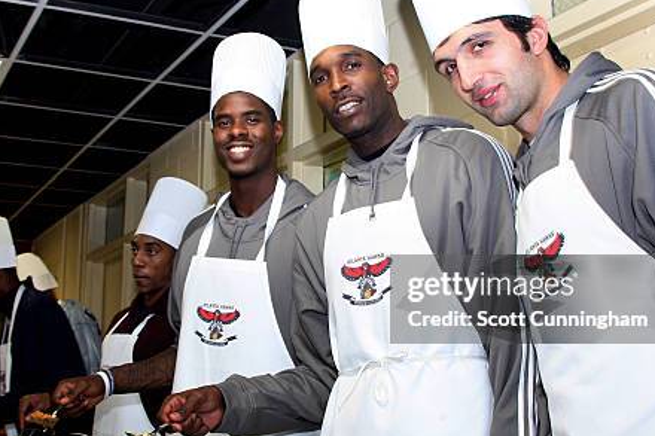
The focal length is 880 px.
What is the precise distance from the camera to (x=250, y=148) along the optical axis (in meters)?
2.10

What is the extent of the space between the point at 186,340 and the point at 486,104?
3.25 feet

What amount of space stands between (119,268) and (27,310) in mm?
2975

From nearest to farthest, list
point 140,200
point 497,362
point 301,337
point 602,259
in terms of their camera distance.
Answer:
point 602,259 → point 497,362 → point 301,337 → point 140,200

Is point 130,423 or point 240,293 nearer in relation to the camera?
point 240,293

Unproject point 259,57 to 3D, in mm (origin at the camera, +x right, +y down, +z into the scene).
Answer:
(-174, -412, 2230)

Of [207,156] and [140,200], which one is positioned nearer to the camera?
[207,156]

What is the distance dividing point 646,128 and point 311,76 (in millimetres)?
896

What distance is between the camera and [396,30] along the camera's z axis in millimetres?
3050

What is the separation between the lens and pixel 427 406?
1425 mm

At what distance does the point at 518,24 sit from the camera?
1.42 meters

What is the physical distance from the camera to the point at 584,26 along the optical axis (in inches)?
86.5

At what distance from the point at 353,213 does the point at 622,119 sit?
633 mm

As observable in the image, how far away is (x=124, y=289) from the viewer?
220 inches

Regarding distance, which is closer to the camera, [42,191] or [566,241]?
[566,241]

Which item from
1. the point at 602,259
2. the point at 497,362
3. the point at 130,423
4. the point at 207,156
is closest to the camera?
the point at 602,259

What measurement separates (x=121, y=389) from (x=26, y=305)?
1.14 metres

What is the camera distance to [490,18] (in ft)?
4.67

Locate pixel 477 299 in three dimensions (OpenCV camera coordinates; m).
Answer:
(0.25, 0.14, 1.48)

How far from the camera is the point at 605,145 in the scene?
3.77 ft

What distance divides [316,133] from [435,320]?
214cm

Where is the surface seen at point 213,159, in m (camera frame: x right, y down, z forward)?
(-0.58, -0.30, 4.46)

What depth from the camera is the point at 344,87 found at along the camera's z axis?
1.78 m
